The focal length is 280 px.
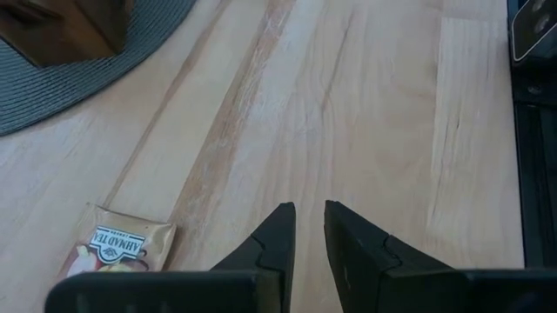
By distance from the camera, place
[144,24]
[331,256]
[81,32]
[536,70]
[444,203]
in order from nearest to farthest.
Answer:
[331,256]
[444,203]
[536,70]
[81,32]
[144,24]

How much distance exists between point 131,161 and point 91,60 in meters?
0.11

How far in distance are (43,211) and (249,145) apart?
0.452 ft

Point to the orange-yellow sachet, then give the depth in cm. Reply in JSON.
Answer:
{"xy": [122, 248], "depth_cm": 16.1}

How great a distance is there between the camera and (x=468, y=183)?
6.25 inches

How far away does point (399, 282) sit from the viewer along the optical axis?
53 mm

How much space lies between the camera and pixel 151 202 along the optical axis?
17.4 cm

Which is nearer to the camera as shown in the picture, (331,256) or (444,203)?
(331,256)

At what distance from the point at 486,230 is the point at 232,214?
0.452 ft

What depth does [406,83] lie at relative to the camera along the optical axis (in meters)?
0.20

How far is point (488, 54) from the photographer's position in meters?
0.20

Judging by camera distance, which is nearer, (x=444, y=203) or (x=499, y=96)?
(x=444, y=203)

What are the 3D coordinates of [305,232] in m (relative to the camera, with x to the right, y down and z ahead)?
(0.013, 0.041, 0.156)

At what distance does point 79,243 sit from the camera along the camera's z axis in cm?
16.6

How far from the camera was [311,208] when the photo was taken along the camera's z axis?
0.531 feet

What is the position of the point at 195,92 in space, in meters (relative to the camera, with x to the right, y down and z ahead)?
(-0.064, -0.050, 0.211)

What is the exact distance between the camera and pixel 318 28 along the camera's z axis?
22.8 centimetres

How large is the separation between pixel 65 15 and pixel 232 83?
0.13m
